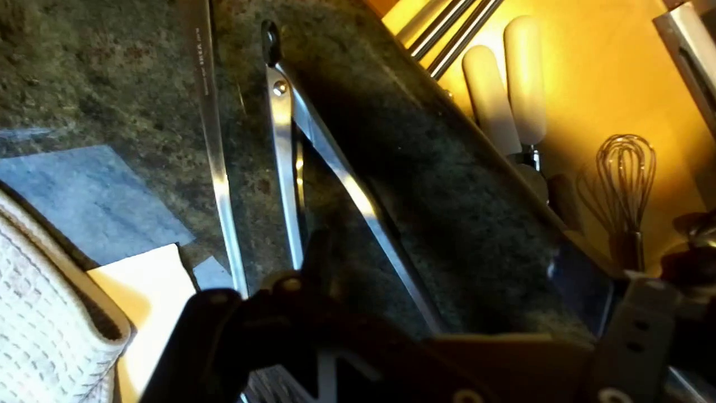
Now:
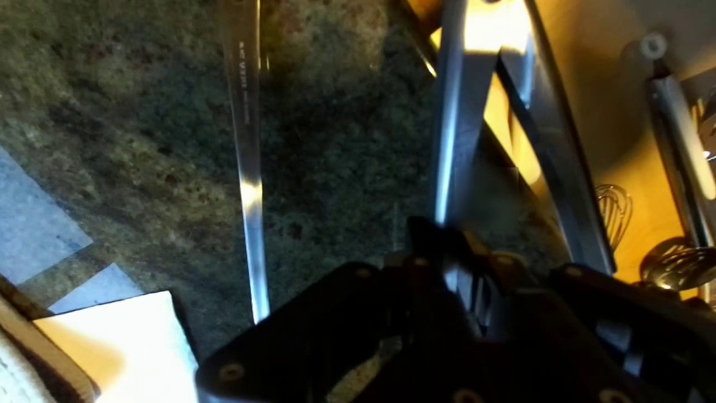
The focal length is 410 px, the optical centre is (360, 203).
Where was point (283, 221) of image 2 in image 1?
[254, 178]
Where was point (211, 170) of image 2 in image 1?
[193, 139]
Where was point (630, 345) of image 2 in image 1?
on the gripper
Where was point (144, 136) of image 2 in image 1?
[143, 116]
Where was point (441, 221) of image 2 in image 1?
moved
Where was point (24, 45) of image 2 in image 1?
[59, 56]
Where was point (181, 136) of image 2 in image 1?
[168, 113]
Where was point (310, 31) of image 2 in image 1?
[252, 10]
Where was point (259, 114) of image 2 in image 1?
[222, 87]
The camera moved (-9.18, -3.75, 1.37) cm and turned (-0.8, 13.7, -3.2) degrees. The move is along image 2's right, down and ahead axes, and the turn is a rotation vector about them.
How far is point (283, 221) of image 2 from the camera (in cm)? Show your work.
Match in image 1: (254, 178)
Lens distortion: small
Corrected for the turn = (254, 178) rotated by (0.8, -13.7, 3.2) degrees = (142, 160)
Parallax in x = 142 - 283 = -141 px
Pixels from centre = 142 - 360 = -218 px
Depth = (focal length * move right - pixels from centre * move ahead) / parallax = (410 * (-9.18) - (-218) * 1.37) / (-141) = (-3763.8 - (-298.66)) / (-141) = -3465.14 / (-141) = 24.6 cm
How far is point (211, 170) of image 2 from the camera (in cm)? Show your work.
Match in image 1: (193, 139)
Lens distortion: small
Corrected for the turn = (193, 139) rotated by (0.8, -13.7, 3.2) degrees = (68, 110)
Parallax in x = 68 - 211 = -143 px
Pixels from centre = 68 - 360 = -292 px
Depth = (focal length * move right - pixels from centre * move ahead) / parallax = (410 * (-9.18) - (-292) * 1.37) / (-143) = (-3763.8 - (-400.04)) / (-143) = -3363.76 / (-143) = 23.5 cm
